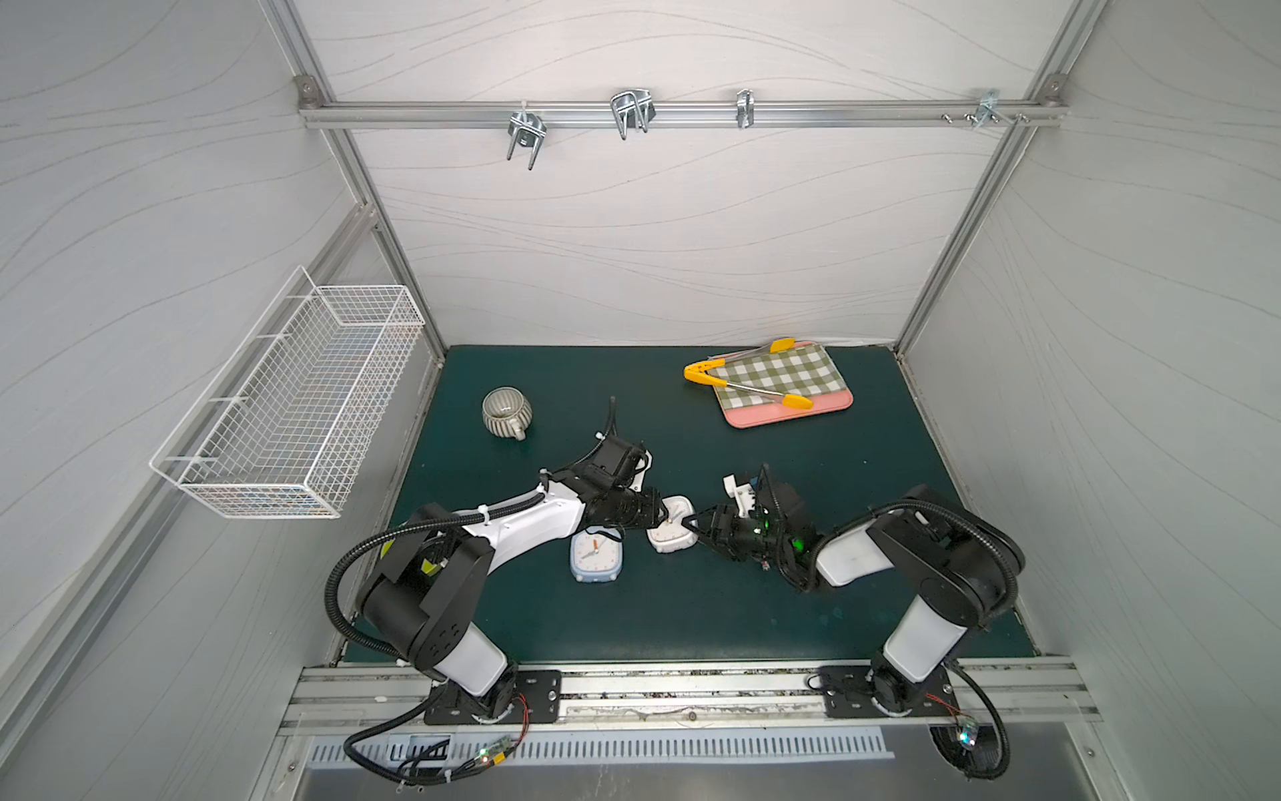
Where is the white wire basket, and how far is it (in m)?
(289, 420), 0.696 m
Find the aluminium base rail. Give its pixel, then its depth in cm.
(1007, 692), 77.2 cm
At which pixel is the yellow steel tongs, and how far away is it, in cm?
(695, 372), 115.1 cm
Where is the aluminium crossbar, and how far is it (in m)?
(642, 111), 0.757 m
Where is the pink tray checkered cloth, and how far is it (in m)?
(762, 386), 1.154 m
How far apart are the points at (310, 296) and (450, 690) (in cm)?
64.5
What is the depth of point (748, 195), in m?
0.96
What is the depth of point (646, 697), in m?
0.76
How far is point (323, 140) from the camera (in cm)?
83.8
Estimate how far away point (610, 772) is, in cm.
68.9
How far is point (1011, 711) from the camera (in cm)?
75.1
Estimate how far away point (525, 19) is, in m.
0.74
